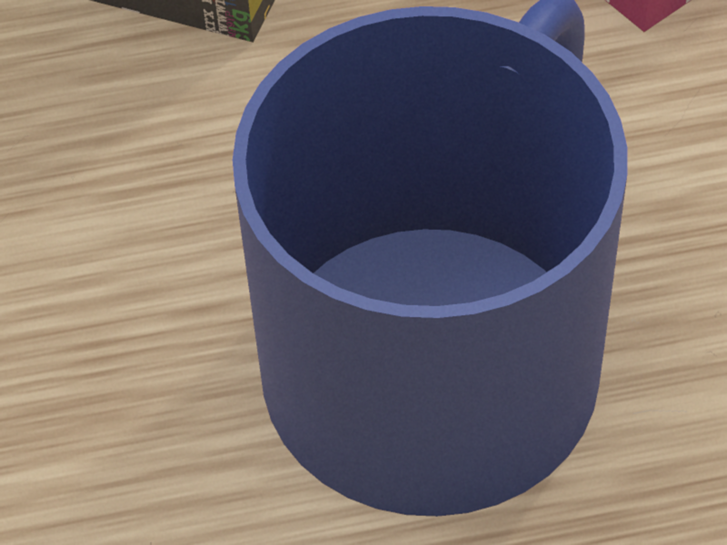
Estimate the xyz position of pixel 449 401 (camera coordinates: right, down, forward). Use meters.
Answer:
(0.020, 0.029, 0.446)

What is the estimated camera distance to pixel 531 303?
1.387 ft

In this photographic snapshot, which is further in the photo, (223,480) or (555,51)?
(223,480)

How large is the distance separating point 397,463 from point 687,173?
0.137 m

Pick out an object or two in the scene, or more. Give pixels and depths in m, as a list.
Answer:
- mug (432, 215): 0.532 m

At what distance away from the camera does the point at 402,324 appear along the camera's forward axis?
420 mm

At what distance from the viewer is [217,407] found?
1.679 feet

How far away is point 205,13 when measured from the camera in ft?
1.900

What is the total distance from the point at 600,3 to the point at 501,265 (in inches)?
4.09

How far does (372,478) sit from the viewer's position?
481 millimetres

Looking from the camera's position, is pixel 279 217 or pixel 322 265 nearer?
pixel 279 217

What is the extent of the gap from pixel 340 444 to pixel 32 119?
0.157 metres

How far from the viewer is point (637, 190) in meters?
0.548

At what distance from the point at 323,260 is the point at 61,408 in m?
0.081

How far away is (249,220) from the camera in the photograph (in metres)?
0.433

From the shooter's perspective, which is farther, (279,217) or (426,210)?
(426,210)

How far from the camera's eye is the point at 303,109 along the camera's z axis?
18.70 inches

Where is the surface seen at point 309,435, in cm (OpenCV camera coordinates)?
(-1.3, 4.0, 48.2)
